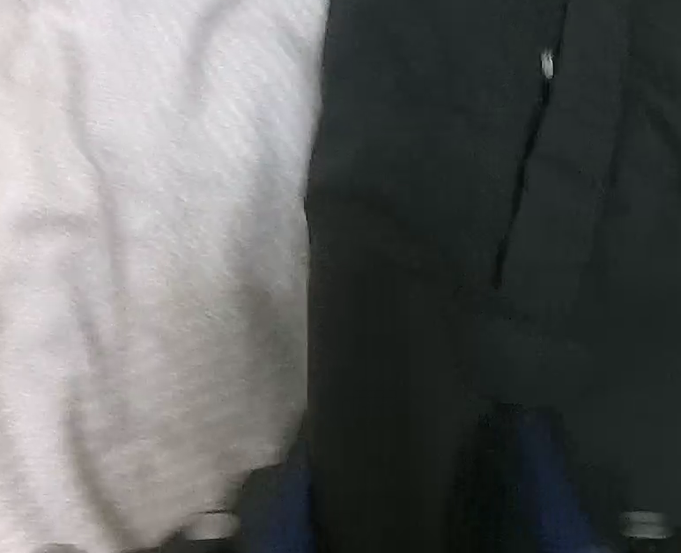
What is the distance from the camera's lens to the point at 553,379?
0.153 metres

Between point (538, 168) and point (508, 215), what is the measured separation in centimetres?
1.9

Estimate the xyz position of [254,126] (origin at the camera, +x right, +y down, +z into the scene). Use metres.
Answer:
(-0.034, -0.057, 0.202)

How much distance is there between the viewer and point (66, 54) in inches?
8.24

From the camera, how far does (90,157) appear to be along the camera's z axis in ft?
0.668

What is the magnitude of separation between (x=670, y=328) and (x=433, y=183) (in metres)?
0.093

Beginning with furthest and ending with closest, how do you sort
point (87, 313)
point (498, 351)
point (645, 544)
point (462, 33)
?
point (87, 313) → point (462, 33) → point (498, 351) → point (645, 544)

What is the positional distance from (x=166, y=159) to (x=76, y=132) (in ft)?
0.154

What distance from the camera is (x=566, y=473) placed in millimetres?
81

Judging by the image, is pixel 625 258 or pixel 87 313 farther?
pixel 87 313

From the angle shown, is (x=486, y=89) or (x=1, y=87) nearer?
(x=486, y=89)

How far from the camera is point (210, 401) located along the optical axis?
0.626 feet

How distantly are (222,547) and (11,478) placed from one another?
6.51 inches

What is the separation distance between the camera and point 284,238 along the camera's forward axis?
0.195 m

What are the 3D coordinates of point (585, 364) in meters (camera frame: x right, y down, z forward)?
(0.076, 0.028, 0.155)

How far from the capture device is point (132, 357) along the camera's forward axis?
0.640 ft

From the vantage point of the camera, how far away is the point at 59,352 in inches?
7.65

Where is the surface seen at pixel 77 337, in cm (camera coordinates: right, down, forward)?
(-10.5, 2.3, 19.6)

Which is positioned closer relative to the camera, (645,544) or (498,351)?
(645,544)

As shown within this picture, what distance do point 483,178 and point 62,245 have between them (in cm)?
16.3

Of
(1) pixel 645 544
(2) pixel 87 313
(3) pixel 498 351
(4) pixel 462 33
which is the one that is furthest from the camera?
(2) pixel 87 313

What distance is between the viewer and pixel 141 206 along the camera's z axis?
0.201 meters

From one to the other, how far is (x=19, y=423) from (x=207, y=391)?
0.086 metres
